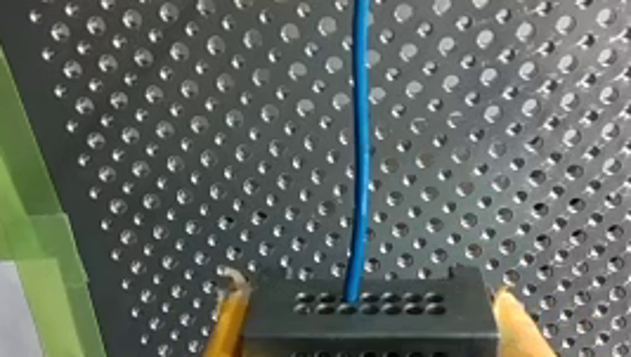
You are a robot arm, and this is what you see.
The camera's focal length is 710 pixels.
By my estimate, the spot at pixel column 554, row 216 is 0.397 meters from the camera.
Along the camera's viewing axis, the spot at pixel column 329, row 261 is 0.421 meters out.
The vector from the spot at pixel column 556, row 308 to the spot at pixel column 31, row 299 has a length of 0.322 meters.
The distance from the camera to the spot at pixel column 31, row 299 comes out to 0.450 meters.
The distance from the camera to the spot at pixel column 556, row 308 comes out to 0.416 meters.
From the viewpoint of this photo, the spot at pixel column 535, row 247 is 0.405 meters away.
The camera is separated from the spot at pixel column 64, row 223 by 0.430 meters.
